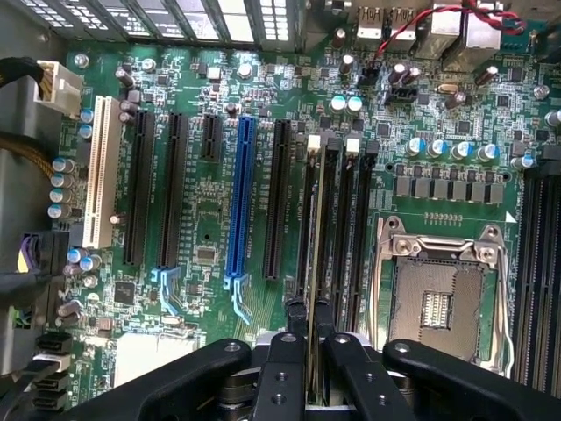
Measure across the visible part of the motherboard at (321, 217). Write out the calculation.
Real size ≈ 27.3 cm
Opposite edges: (54, 224), (520, 212)
Size in pixels = sqrt((520 - 54)^2 + (224 - 212)^2) = 466 px
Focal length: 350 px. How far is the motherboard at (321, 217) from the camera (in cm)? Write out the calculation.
Depth = focal length * real size / size in pixels = 350 * 27.3 / 466 = 20.5 cm
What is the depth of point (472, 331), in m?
0.193
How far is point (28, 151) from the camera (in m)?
0.187
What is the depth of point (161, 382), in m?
0.083
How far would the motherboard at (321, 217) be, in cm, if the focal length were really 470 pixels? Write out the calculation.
Depth = focal length * real size / size in pixels = 470 * 27.3 / 466 = 27.5 cm
